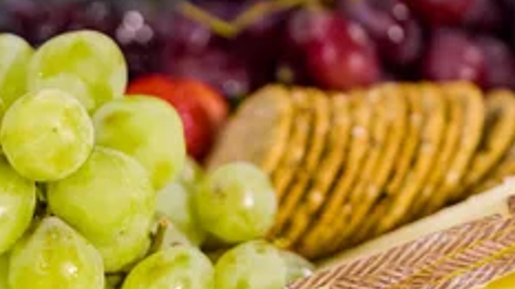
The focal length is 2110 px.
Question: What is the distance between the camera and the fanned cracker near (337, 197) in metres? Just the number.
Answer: 0.495

